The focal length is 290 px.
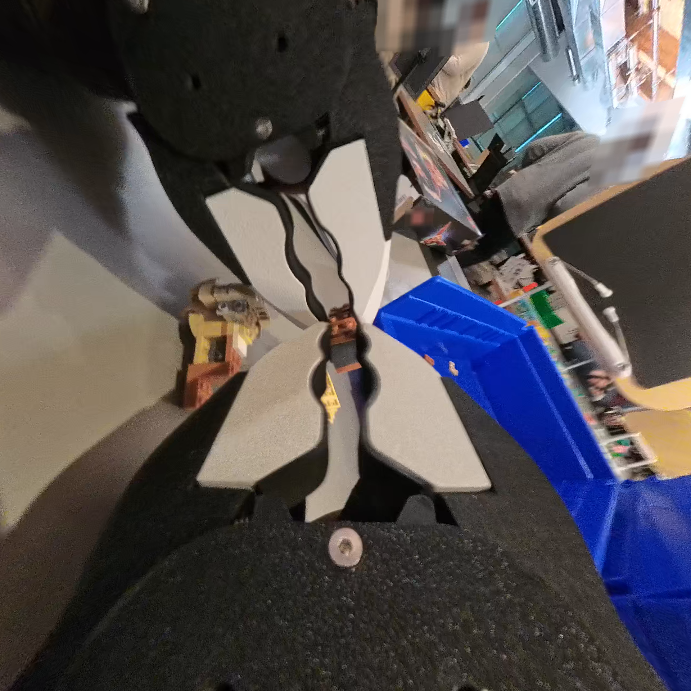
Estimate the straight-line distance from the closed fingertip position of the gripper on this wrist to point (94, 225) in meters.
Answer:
0.162

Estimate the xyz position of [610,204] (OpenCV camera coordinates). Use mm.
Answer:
(425, -226, 465)

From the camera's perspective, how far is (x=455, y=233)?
574 millimetres

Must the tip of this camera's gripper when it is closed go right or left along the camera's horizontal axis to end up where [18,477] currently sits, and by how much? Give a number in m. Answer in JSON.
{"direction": "left", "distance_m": 0.125}

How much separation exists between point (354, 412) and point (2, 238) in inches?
9.09

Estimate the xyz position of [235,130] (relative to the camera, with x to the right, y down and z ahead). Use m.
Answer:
(-0.039, -0.076, 0.102)

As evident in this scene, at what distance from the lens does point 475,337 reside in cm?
37.6

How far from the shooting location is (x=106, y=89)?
0.163 metres

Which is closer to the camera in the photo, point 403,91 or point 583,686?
point 583,686

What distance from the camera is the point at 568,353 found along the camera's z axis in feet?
6.171

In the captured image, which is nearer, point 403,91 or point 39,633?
point 39,633

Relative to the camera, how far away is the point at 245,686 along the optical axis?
0.120ft

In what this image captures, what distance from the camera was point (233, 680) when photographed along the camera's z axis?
37 millimetres

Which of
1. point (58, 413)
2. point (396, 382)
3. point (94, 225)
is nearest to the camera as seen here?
point (396, 382)

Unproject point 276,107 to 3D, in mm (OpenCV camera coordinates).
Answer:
(-23, -81, 99)

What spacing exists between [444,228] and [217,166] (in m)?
0.510

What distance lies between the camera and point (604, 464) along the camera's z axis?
1.140 ft

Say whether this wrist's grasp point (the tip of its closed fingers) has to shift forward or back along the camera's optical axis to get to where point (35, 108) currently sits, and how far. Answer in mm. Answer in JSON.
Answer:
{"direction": "forward", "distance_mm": 33}

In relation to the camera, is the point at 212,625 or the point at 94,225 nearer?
the point at 212,625

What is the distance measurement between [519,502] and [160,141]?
6.17 inches

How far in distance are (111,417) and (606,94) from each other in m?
7.730

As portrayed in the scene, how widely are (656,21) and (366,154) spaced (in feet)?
21.147

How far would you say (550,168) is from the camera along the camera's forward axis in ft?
5.429

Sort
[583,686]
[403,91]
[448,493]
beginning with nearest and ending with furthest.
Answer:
1. [583,686]
2. [448,493]
3. [403,91]

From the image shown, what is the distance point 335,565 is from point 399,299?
0.209 metres

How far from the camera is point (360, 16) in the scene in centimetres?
8.9

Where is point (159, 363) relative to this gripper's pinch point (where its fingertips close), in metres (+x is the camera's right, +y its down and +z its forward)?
(-0.104, 0.018, 0.018)
